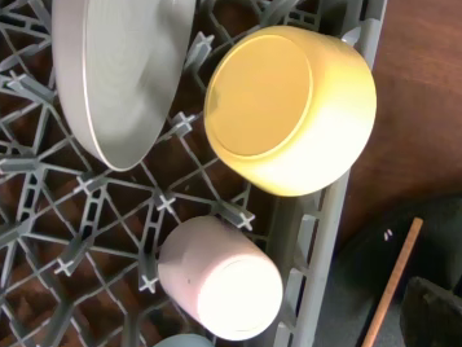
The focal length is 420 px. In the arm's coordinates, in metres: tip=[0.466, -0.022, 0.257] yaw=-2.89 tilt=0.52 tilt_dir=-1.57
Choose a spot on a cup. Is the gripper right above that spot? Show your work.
Cup: at (219, 276)
Spot straight below the gripper: (158, 208)
Gap right in the picture ≈ 0.034 m
Gap up in the picture ≈ -0.032 m
Picture right, in the arm's axes = (cos(yaw), sin(yaw)) = (cos(-2.89), sin(-2.89)) = (-0.969, -0.249)
Picture up, in the arm's axes = (-sin(yaw), cos(yaw)) = (0.249, -0.969)
Move = gap right · picture right + gap up · picture up = 0.034 · (-0.969, -0.249) + (-0.032) · (0.249, -0.969) = (-0.041, 0.023) m
Target = tip + move = (0.466, -0.022) + (-0.041, 0.023) = (0.425, 0.001) m
Length of the move = √((-0.041)² + 0.023²) = 0.047 m
Lined up (within 0.02 m)? 0.047 ≥ 0.02, so no
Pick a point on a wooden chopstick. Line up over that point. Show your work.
Wooden chopstick: at (409, 244)
Spot straight below the gripper: (158, 208)
Gap right in the picture ≈ 0.231 m
Gap up in the picture ≈ -0.035 m
Picture right, in the arm's axes = (cos(yaw), sin(yaw)) = (cos(-2.89), sin(-2.89)) = (-0.969, -0.249)
Picture up, in the arm's axes = (-sin(yaw), cos(yaw)) = (0.249, -0.969)
Move = gap right · picture right + gap up · picture up = 0.231 · (-0.969, -0.249) + (-0.035) · (0.249, -0.969) = (-0.233, -0.024) m
Target = tip + move = (0.466, -0.022) + (-0.233, -0.024) = (0.233, -0.046) m
Length of the move = √((-0.233)² + (-0.024)²) = 0.234 m
Lined up before moving (within 0.02 m)? 0.234 ≥ 0.02, so no
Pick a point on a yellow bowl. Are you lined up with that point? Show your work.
Yellow bowl: at (291, 95)
Spot straight below the gripper: (158, 208)
Gap right in the picture ≈ 0.075 m
Gap up in the picture ≈ 0.077 m
Picture right, in the arm's axes = (cos(yaw), sin(yaw)) = (cos(-2.89), sin(-2.89)) = (-0.969, -0.249)
Picture up, in the arm's axes = (-sin(yaw), cos(yaw)) = (0.249, -0.969)
Move = gap right · picture right + gap up · picture up = 0.075 · (-0.969, -0.249) + 0.077 · (0.249, -0.969) = (-0.054, -0.093) m
Target = tip + move = (0.466, -0.022) + (-0.054, -0.093) = (0.412, -0.115) m
Length of the move = √((-0.054)² + (-0.093)²) = 0.108 m
Lined up (within 0.02 m)? 0.108 ≥ 0.02, so no
